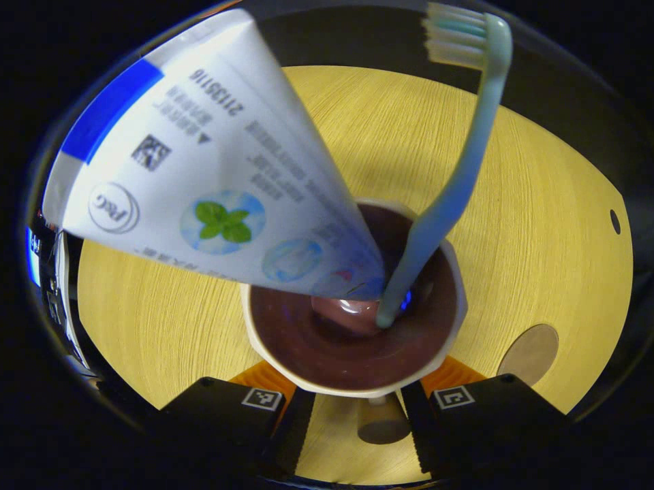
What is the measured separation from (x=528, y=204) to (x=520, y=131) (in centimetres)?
15.4

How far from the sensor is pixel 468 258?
14.3 cm

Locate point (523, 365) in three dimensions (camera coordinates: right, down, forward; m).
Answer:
(0.174, 0.129, 0.106)

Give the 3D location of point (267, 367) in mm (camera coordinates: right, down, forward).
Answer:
(-33, 70, 93)

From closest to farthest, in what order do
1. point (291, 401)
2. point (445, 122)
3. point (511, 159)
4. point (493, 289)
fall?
point (291, 401) < point (493, 289) < point (511, 159) < point (445, 122)

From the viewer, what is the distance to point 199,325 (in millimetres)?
160

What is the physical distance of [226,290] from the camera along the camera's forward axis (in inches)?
6.46

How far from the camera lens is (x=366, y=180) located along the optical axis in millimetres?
180

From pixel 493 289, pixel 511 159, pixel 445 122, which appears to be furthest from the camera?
pixel 445 122

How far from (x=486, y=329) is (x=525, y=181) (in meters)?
0.181

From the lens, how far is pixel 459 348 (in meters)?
0.126

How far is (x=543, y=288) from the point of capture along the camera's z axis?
0.122m

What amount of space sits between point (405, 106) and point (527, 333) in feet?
1.021

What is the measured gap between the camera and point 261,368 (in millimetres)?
91

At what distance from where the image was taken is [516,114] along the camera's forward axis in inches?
6.96

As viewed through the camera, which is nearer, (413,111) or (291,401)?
(291,401)

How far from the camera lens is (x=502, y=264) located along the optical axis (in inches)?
5.37

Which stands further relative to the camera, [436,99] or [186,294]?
[436,99]

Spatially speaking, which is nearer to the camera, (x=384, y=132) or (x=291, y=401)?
(x=291, y=401)

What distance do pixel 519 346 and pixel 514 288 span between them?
0.209ft

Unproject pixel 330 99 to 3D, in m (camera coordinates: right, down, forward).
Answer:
(-0.004, -0.205, 0.215)

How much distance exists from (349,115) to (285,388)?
27.1cm

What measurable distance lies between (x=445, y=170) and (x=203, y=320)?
0.274 metres
